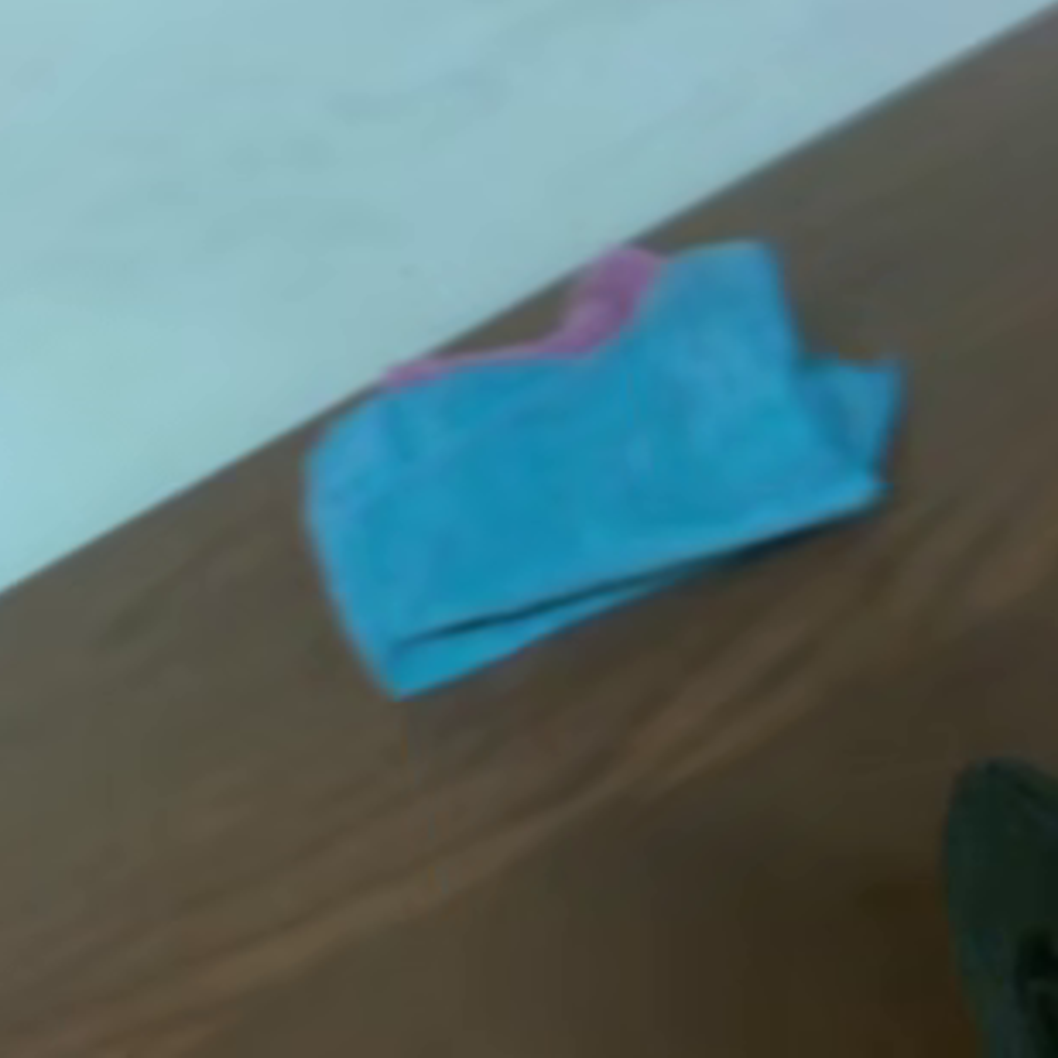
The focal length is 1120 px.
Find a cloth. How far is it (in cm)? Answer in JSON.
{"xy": [542, 481], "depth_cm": 42.4}
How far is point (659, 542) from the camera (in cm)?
39.5
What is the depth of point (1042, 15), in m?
0.619
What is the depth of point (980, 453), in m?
0.384
